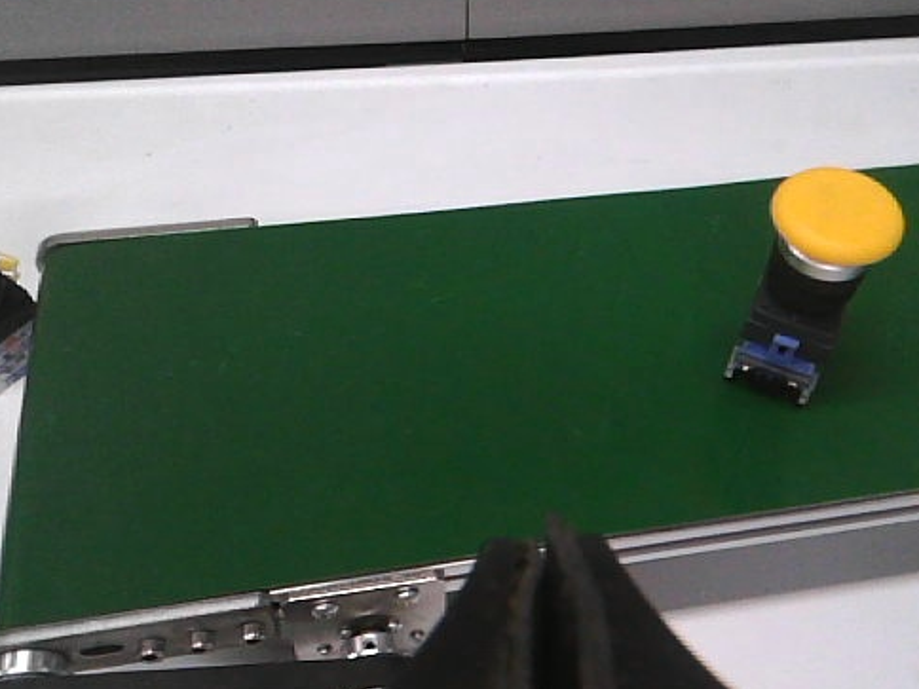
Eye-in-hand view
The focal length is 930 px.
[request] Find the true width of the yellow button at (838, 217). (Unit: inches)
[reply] I'd say 1.5 inches.
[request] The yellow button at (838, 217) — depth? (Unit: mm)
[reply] About 278 millimetres from the camera.
